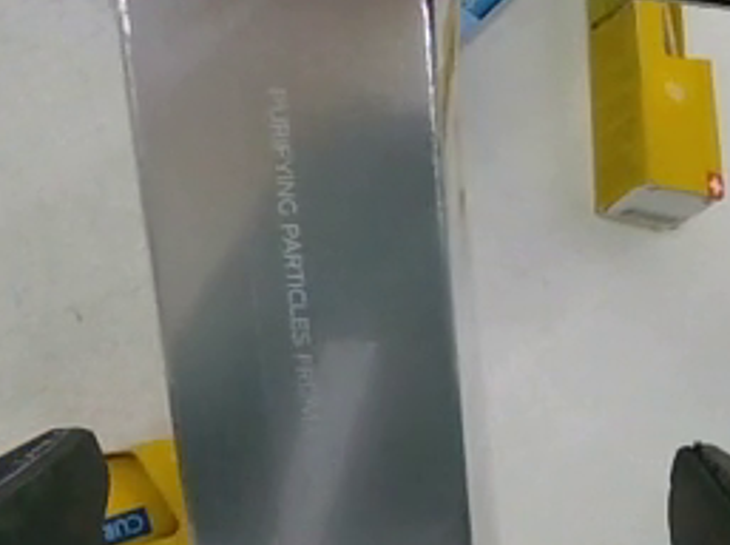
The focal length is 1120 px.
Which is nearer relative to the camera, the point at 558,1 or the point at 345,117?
the point at 345,117

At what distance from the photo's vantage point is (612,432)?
0.409 metres

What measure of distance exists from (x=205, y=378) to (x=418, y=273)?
3.0 cm

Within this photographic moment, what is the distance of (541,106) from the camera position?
1.460 feet

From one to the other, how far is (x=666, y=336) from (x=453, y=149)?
323 millimetres

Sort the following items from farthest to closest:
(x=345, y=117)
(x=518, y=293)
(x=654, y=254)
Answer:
1. (x=654, y=254)
2. (x=518, y=293)
3. (x=345, y=117)

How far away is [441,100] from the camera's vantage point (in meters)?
0.127

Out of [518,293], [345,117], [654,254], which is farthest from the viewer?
[654,254]

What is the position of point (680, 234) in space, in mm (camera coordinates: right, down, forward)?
(130, -16, 457)

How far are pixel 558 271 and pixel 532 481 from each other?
0.272 ft

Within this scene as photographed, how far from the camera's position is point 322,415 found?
13.6 cm

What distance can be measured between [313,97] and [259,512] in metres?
0.052

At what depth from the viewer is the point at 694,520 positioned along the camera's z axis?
0.134 metres

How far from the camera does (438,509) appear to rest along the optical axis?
136mm

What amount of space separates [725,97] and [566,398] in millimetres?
177

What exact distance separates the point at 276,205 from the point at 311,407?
0.082 ft

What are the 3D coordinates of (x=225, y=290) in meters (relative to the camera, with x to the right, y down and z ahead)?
(-0.016, 0.002, 0.135)

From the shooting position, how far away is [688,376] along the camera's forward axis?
43.6cm

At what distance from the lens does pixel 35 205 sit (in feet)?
1.121

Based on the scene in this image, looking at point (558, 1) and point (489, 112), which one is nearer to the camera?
point (489, 112)

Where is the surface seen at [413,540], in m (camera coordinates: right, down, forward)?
(0.006, 0.033, 0.138)

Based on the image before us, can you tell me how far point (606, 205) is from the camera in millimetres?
435

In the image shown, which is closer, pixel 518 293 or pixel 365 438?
pixel 365 438
